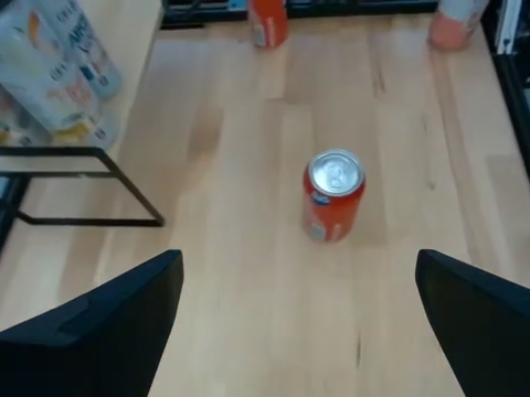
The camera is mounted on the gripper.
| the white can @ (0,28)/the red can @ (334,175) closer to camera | the white can |
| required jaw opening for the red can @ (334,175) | 5.7cm |
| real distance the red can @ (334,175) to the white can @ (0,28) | 28.9cm |
